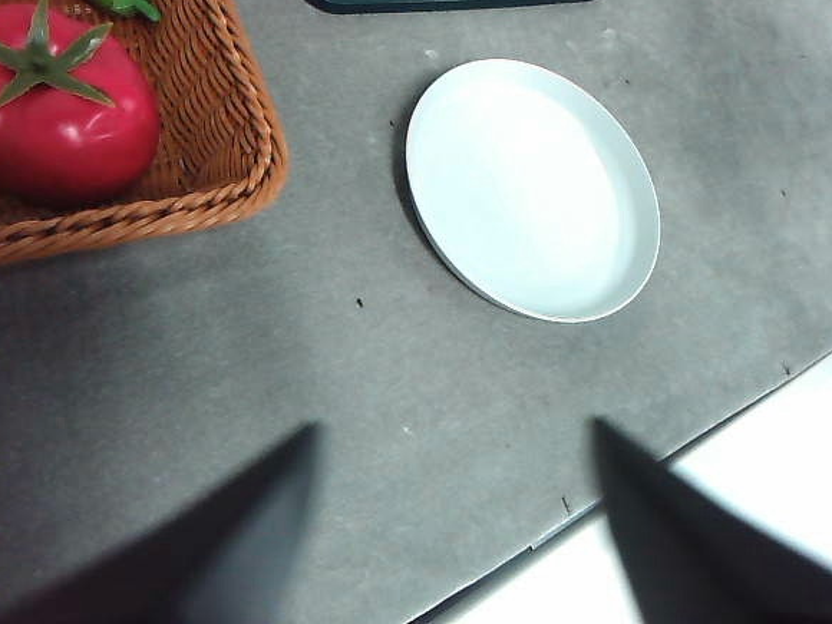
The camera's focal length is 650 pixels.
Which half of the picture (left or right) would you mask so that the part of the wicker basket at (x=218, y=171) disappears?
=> Left
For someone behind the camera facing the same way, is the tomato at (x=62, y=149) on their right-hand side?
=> No
